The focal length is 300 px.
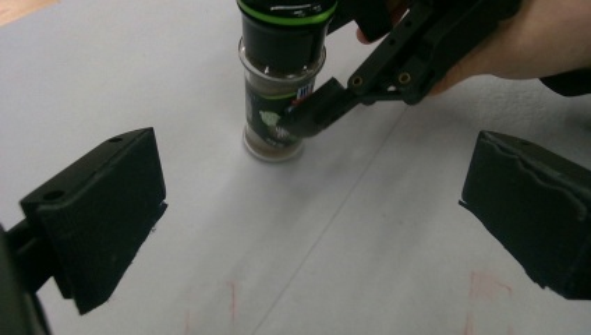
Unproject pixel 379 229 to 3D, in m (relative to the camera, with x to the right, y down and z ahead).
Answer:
(0.052, 0.038, 0.188)

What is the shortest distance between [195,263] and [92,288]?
0.109m

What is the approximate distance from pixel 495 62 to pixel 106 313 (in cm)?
23.4

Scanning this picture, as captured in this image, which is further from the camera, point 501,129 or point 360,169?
point 501,129

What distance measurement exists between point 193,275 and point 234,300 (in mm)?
26

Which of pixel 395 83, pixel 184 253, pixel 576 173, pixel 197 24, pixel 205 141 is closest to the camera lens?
pixel 576 173

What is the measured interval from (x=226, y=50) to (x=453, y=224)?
218mm

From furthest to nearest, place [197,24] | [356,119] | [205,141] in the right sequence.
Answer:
[197,24] > [356,119] > [205,141]

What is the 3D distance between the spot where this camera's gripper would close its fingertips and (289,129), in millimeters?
62

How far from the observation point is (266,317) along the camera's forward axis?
0.512ft

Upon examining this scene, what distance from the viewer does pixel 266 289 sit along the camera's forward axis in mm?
163

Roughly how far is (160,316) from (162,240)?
0.128ft

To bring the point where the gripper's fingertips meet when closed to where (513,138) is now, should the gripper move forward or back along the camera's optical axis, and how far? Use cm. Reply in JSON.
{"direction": "back", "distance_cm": 2.9}

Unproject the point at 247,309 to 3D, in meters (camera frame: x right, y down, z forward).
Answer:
(-0.025, 0.073, 0.157)

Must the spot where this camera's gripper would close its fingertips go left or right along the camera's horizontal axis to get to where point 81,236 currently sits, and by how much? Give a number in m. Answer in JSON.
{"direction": "left", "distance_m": 0.046}

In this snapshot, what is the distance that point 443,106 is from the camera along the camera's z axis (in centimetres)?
24.9

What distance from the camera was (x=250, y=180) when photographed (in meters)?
0.195

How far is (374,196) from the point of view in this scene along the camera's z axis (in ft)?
0.654

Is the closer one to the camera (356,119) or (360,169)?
(360,169)

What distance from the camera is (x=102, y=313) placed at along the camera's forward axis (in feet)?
0.487

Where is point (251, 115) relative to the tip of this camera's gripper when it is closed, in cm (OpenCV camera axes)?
(-2.9, -2.5, 6.3)

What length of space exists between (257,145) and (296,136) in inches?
1.28

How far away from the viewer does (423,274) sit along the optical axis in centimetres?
17.7

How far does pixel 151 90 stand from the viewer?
0.735ft

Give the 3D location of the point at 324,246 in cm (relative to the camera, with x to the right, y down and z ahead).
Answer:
(1.7, 4.6, 17.9)

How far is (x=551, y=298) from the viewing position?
0.178m

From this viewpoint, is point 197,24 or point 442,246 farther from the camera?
point 197,24
